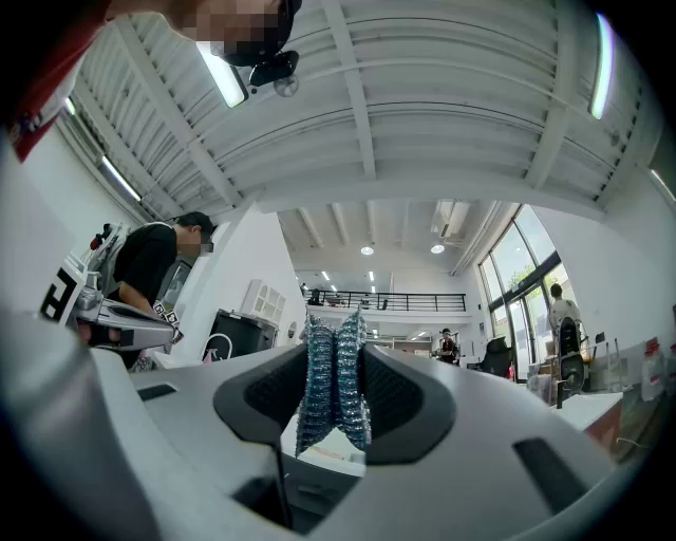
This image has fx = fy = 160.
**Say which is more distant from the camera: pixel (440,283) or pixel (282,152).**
pixel (440,283)

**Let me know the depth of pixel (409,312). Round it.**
5.5 metres

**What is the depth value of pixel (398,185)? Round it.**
1.3 metres

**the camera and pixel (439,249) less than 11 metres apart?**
yes

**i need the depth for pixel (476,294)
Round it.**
4.4 metres

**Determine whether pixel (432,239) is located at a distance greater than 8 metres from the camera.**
no

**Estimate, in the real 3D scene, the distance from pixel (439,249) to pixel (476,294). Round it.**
2.0 metres

